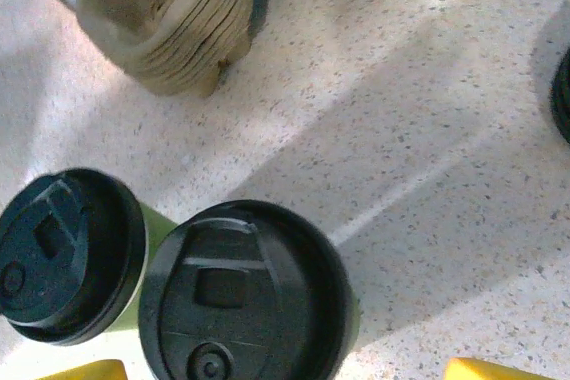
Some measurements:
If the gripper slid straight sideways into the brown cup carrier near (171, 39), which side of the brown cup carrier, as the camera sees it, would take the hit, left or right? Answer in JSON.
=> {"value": "right"}
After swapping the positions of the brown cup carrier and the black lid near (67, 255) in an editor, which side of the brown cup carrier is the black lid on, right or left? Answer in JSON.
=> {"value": "right"}
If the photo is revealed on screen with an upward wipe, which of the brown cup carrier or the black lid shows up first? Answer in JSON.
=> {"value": "the black lid"}
